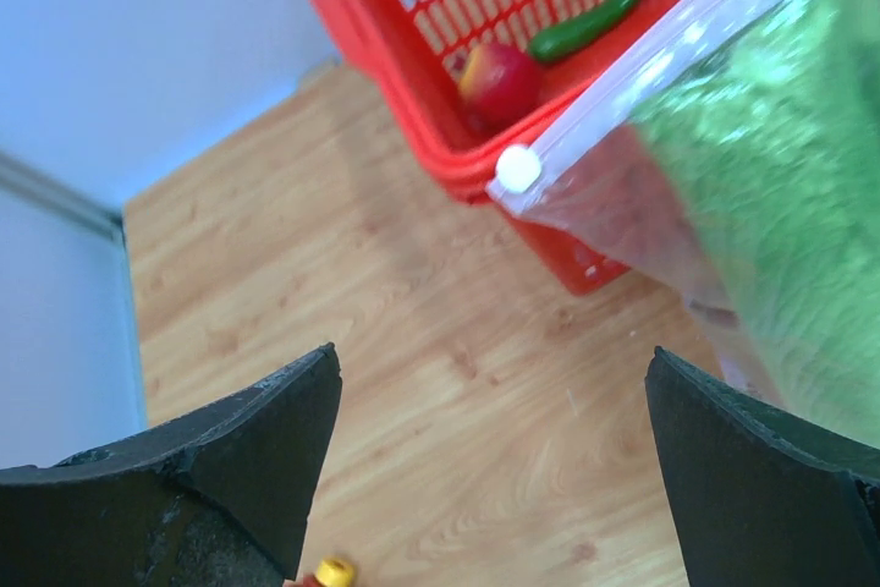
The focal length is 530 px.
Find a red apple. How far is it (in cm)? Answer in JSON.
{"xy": [501, 78], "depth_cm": 45.6}
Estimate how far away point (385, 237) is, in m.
0.516
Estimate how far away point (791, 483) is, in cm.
7.8
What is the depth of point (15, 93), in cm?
53.6
